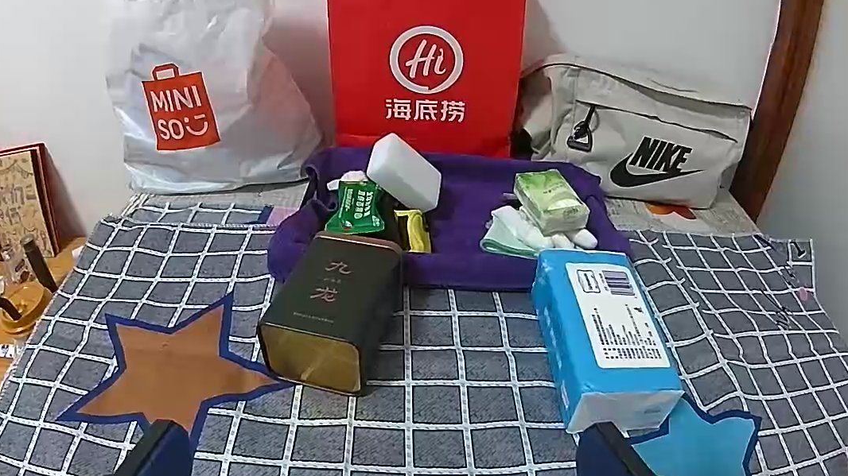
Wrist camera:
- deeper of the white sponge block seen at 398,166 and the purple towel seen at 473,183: the purple towel
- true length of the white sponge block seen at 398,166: 8.9 cm
